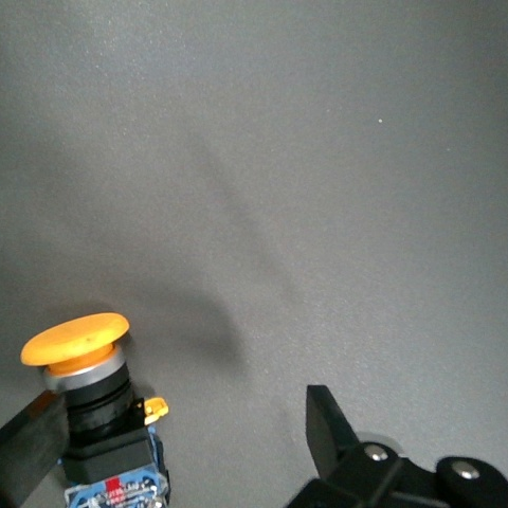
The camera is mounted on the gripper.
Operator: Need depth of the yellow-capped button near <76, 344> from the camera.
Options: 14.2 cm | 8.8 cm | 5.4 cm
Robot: 14.2 cm
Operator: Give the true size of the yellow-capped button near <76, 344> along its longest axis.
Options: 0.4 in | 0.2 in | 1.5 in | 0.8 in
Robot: 1.5 in
